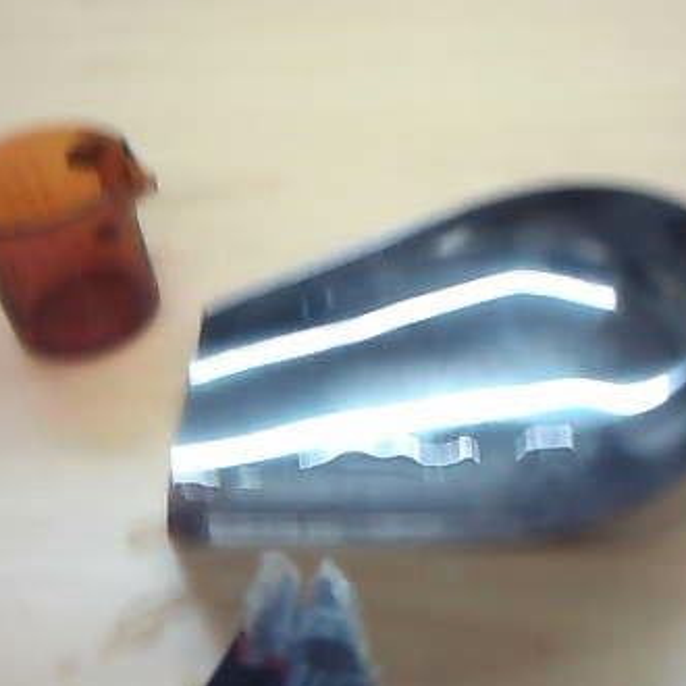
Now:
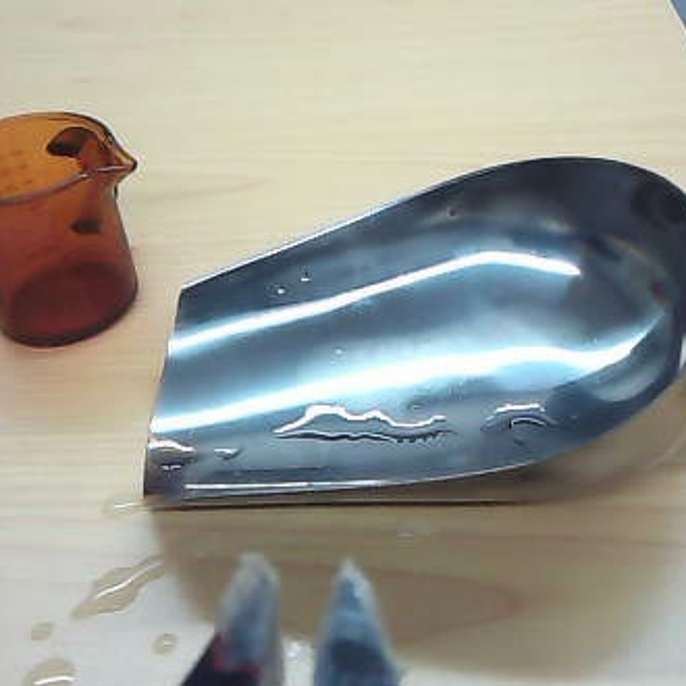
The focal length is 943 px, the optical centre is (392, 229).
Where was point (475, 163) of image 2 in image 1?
[502, 166]
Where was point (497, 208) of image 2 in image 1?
[528, 231]
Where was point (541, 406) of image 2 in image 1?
[574, 447]
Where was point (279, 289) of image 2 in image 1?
[303, 313]
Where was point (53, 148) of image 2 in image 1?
[70, 158]
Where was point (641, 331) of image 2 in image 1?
[681, 374]
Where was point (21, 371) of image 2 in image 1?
[42, 386]
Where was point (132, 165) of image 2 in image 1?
[150, 183]
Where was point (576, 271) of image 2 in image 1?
[612, 304]
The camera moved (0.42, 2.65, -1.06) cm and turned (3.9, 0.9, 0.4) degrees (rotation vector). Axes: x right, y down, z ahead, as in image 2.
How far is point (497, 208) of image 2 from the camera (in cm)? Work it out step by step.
Same point in image 1: (528, 231)
Lens distortion: small
Corrected for the turn = (528, 231) rotated by (-3.9, -0.9, -0.4) degrees = (513, 294)
Parallax in y = 294 - 208 = 86 px
Pixels from centre = 294 - 229 = 65 px
Depth = (focal length * move down - pixels from centre * move ahead) / parallax = (943 * 2.65 - 65 * (-1.06)) / 86 = (2498.95 - (-68.9)) / 86 = 2567.85 / 86 = 29.9 cm
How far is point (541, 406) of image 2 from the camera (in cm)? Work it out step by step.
Same point in image 1: (574, 447)
Lens distortion: small
Corrected for the turn = (574, 447) rotated by (-3.9, -0.9, -0.4) degrees = (564, 514)
Parallax in y = 514 - 406 = 108 px
Pixels from centre = 514 - 229 = 285 px
Depth = (focal length * move down - pixels from centre * move ahead) / parallax = (943 * 2.65 - 285 * (-1.06)) / 108 = (2498.95 - (-302.1)) / 108 = 2801.05 / 108 = 25.9 cm
